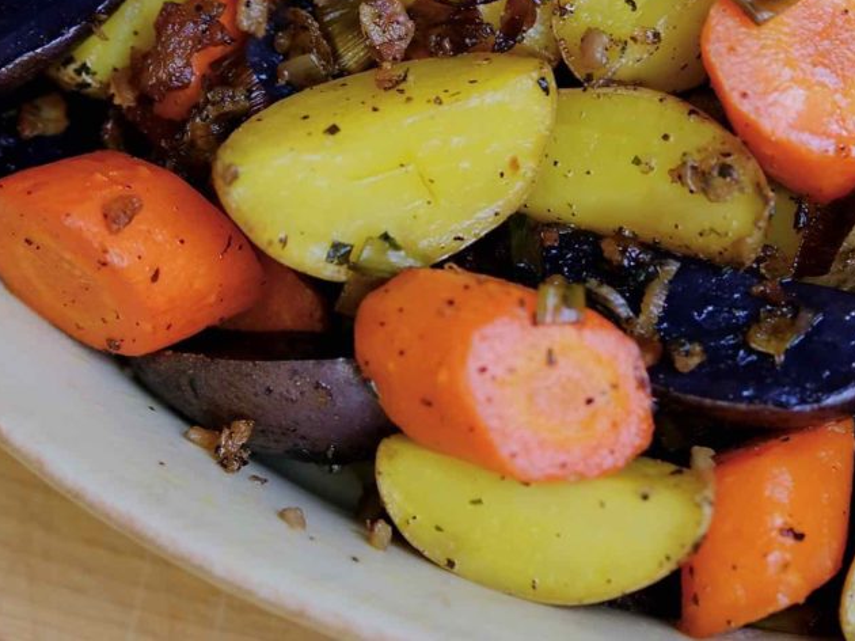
Question: Please, the length of the baby carrot piece seen at (505,376)? Measure in mm. Digits only.
Answer: 44

Question: The length of the halved potato seen at (544,524) is what? Measure in mm. Digits only.
Answer: 47

Question: Could you estimate how far the baby carrot piece seen at (505,376) is from the camera? Measure in mm. Digits only.
Answer: 233

